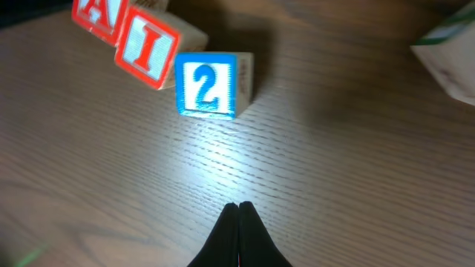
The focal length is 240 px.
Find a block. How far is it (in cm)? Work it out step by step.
Position in the image: (213, 74)
Edges: (214, 53), (214, 118)
Span in the image = 118 - 53 = 65 px
True span ~ 2.9 cm
Distance = focal length * true span / span in the image = 240 * 2.9 / 65 = 10.7 cm
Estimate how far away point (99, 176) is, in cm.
19.6
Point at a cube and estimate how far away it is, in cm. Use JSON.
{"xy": [98, 14], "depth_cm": 11.6}
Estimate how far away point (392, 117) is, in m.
0.116
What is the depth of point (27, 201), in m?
0.243
